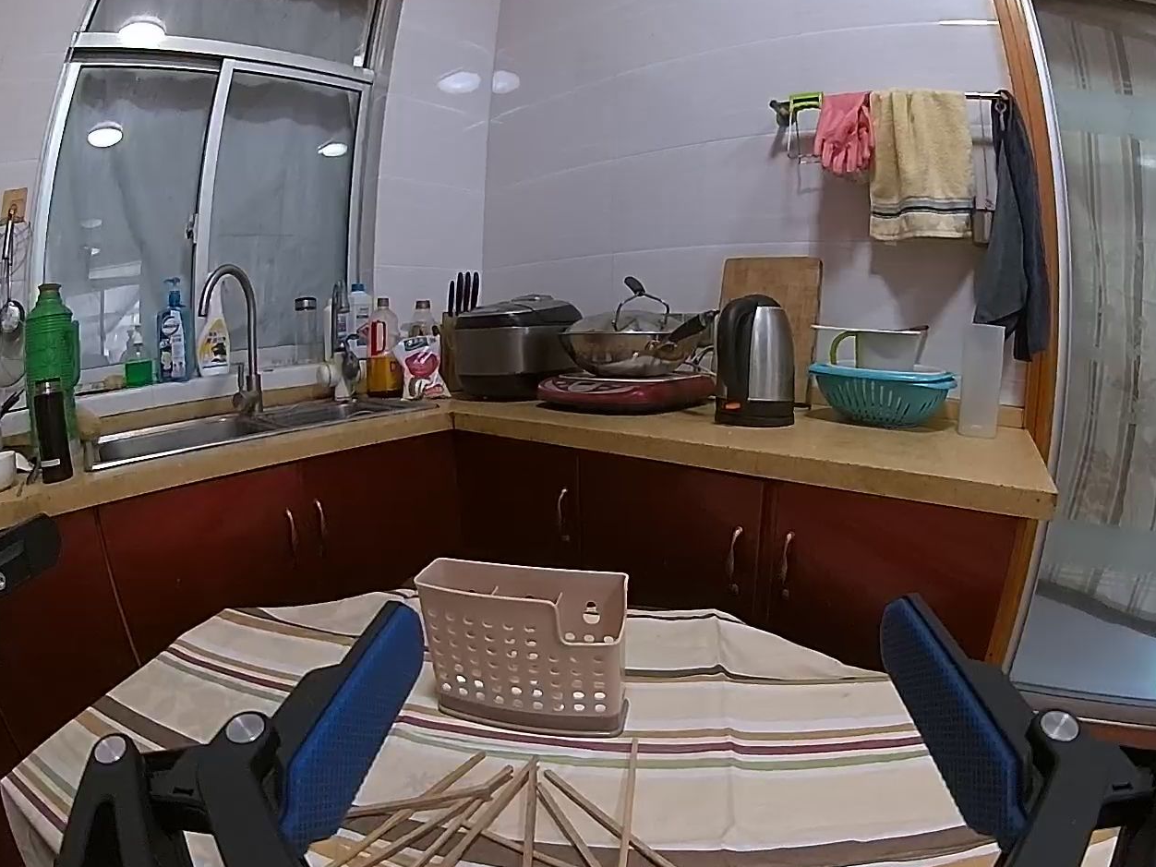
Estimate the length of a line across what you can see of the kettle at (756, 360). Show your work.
Real span: about 14.1 cm
Edges: (716, 360), (793, 360)
Span in the image = 793 - 716 = 77 px
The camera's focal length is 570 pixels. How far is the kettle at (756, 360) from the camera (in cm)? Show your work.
Distance = focal length * real span / span in the image = 570 * 14.1 / 77 = 104.4 cm
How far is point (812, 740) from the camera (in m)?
0.460
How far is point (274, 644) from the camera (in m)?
0.557
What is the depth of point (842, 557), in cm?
76.6
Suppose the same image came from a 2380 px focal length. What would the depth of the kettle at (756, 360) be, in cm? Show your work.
Distance = focal length * real span / span in the image = 2380 * 14.1 / 77 = 435.8 cm
